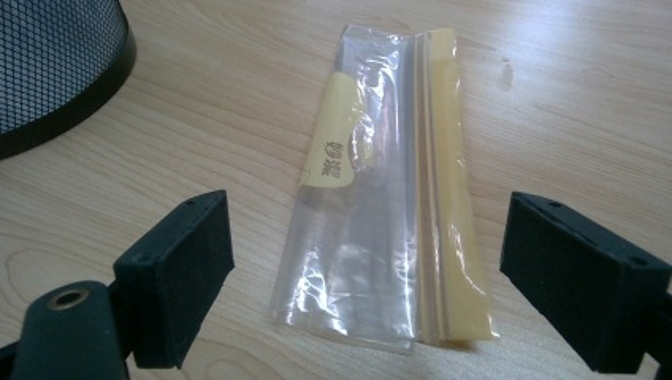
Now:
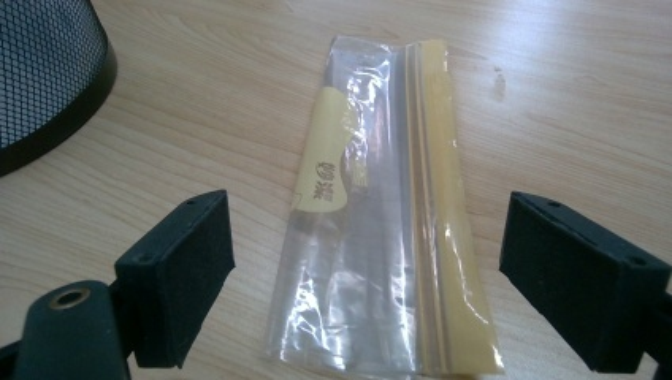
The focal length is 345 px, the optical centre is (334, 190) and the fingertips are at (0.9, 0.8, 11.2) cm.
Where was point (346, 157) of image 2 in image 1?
[354, 138]
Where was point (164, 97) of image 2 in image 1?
[180, 80]
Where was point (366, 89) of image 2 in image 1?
[376, 76]
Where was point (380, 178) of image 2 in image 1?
[386, 160]
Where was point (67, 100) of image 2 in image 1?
[90, 79]
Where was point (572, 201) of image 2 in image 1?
[575, 187]
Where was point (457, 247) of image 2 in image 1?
[458, 226]
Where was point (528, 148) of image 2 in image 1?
[532, 135]
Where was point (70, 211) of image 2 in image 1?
[91, 183]
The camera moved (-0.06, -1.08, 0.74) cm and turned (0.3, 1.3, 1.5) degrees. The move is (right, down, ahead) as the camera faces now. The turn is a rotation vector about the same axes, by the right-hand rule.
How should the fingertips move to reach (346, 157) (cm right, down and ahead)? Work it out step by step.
Same point in image 1: (354, 138)
Lens distortion: small
Without the rotation = (354, 138) rotated by (-0.3, -1.3, -1.5) degrees = (345, 139)
Shift in y = 139 − 157 = -18 px
Pixels from centre = 139 − 190 = -51 px
Depth = (focal length × move down − pixels from centre × move ahead) ÷ shift = (345 × (-1.08) − (-51) × 0.74) ÷ (-18) = (-372.6 − (-37.74)) ÷ (-18) = -334.86 ÷ (-18) = 18.6 cm
Right of the camera = (x − centre x) × depth ÷ focal length = (346 − 334) × 18.6 ÷ 345 = 0.6 cm
Down from the camera = (y − centre y) × depth ÷ focal length = (157 − 190) × 18.6 ÷ 345 = -1.8 cm
From the fingertips = (right, down, depth) − fingertips = (0.6, -1.8, 18.6) − (0.9, 0.8, 11.2) = (-0.3, -2.6, 7.4) cm
Is that point where the fingertips would close? no
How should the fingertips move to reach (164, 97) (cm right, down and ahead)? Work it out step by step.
Same point in image 1: (180, 80)
Lens distortion: small
Without the rotation = (180, 80) rotated by (-0.3, -1.3, -1.5) degrees = (168, 85)
Shift in y = 85 − 97 = -12 px
Pixels from centre = 85 − 190 = -105 px
Depth = (focal length × move down − pixels from centre × move ahead) ÷ shift = (345 × (-1.08) − (-105) × 0.74) ÷ (-12) = (-372.6 − (-77.7)) ÷ (-12) = -294.9 ÷ (-12) = 24.6 cm
Right of the camera ≈ -12.3 cm
Down from the camera ≈ -6.7 cm
From the fingertips = (right, down, depth) − fingertips = (-12.3, -6.7, 24.6) − (0.9, 0.8, 11.2) = (-13.2, -7.5, 13.4) cm
Is that point where the fingertips would close? no
